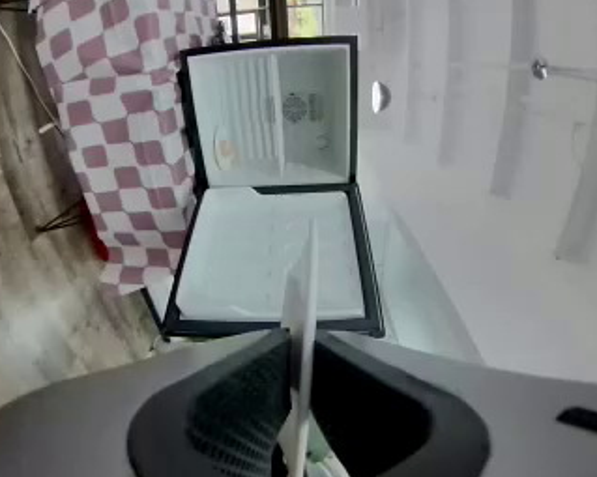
Operator: Of the two, the surface at (57, 292) and the surface at (212, 40), which one is farther back? Answer in a sentence.
Robot: Out of the surface at (57, 292) and the surface at (212, 40), the one further from the camera is the surface at (57, 292).
Operator: Which has the lower depth value, the surface at (154, 169) or the surface at (118, 94)? Answer in a sentence.
Robot: Between the surface at (154, 169) and the surface at (118, 94), the one more in the foreground is the surface at (118, 94).
Operator: How far off is the surface at (298, 156) from whoever took this picture? Give it in cm. Answer in a sentence.
Robot: The surface at (298, 156) sits 93.8 cm from the camera.
